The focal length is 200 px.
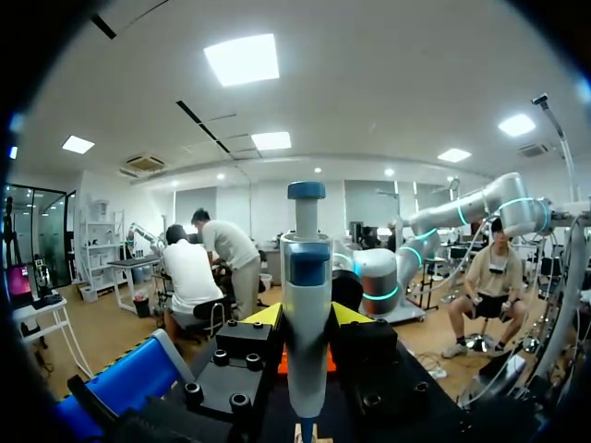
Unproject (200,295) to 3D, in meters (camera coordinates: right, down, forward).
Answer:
(-0.767, 0.483, 1.247)

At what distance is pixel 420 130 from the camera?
241.8 centimetres

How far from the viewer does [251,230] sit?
5.300 metres

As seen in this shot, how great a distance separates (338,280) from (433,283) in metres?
4.005

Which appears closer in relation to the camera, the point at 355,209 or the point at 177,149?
the point at 177,149

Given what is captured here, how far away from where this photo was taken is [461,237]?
363.3 cm

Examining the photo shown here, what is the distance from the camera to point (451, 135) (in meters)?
2.300

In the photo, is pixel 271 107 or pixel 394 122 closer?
pixel 271 107

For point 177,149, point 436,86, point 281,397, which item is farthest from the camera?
point 177,149

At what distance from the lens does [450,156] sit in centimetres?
308.9

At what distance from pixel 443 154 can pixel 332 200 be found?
3213 millimetres

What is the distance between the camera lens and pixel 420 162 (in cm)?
378.7

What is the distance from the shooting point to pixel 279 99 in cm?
185.8

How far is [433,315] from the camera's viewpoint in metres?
2.003

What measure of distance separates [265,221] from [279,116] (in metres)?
3.359

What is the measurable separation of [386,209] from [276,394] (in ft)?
19.067

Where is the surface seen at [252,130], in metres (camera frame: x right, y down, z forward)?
(-0.776, -1.487, 2.576)

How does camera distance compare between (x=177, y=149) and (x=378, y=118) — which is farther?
(x=177, y=149)

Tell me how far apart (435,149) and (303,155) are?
270.2 cm

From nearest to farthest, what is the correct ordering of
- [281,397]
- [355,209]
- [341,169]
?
[281,397]
[341,169]
[355,209]

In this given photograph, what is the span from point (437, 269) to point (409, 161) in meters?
2.562

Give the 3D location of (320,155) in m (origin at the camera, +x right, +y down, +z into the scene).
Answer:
(0.322, -1.500, 3.718)

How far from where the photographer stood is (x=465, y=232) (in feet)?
15.960
